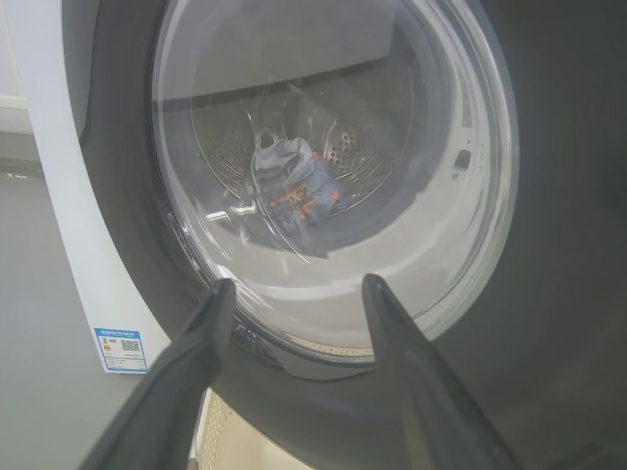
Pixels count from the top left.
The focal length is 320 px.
distance the spot at pixel [20, 217] to the spot at pixel [367, 224] (metres) = 1.061
closer to camera (the spot at pixel [367, 224] vs the spot at pixel [132, 198]) = spot at pixel [132, 198]
estimated depth of the spot at pixel [353, 207] (metres) = 0.468
camera range to the spot at pixel [90, 235] (metres) = 0.395
